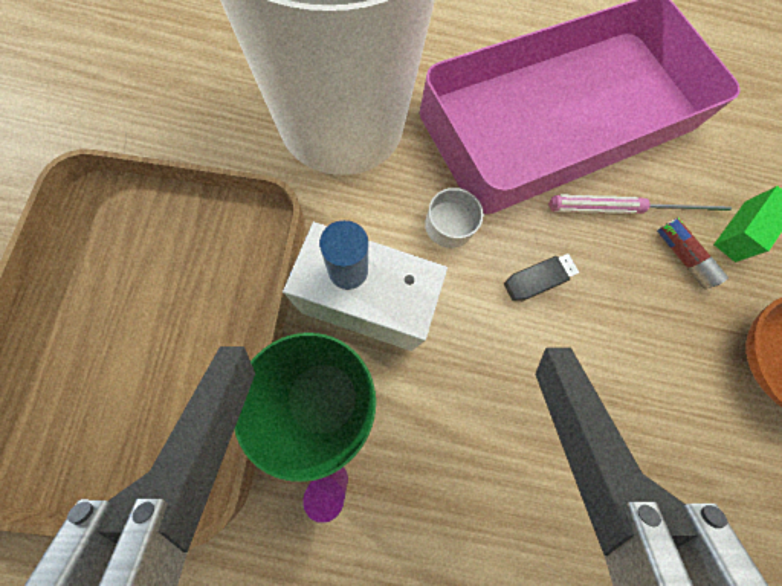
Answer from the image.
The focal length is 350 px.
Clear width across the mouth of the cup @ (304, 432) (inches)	2
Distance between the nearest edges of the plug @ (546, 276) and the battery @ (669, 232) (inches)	3
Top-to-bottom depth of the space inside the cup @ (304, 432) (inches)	2
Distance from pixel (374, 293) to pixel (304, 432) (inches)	3
